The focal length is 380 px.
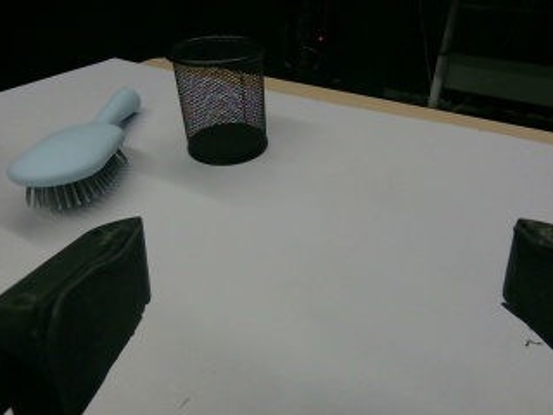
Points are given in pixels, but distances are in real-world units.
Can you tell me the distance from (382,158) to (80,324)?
0.34 metres

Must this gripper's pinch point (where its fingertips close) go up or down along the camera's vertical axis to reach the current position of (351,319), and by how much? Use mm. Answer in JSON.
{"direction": "down", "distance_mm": 60}

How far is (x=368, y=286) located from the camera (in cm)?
24.0

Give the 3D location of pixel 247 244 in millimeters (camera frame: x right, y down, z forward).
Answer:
(-21, 27, 276)

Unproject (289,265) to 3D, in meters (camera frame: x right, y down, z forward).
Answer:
(0.009, 0.040, 0.258)

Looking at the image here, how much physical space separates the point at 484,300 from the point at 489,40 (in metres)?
1.71

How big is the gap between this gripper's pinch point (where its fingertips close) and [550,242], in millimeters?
57

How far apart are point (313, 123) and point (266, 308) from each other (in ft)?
0.86

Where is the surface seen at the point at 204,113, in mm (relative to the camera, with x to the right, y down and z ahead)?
(-63, -83, 335)

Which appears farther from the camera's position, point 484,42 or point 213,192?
point 484,42

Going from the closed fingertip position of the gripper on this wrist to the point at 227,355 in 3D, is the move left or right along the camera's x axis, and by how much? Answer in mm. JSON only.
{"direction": "left", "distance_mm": 40}

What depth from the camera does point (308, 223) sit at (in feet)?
0.95

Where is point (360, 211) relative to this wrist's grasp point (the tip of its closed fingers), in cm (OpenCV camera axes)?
(5.5, -0.3, 19.0)

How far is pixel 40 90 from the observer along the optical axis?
1.770 feet

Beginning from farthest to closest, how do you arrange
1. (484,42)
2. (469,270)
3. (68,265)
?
(484,42)
(469,270)
(68,265)

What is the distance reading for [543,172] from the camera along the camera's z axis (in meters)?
0.34

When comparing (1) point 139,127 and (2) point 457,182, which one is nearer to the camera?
(2) point 457,182

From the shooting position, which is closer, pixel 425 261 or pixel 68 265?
pixel 68 265

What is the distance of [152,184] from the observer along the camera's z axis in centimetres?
34.4

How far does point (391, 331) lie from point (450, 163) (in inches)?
8.15

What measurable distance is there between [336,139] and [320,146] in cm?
2.3

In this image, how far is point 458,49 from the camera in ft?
5.12

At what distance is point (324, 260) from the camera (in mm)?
261

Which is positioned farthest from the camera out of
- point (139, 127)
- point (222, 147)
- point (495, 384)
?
point (139, 127)

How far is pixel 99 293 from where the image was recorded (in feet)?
0.22

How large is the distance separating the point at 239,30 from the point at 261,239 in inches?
65.70

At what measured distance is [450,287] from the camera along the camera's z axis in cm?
23.6
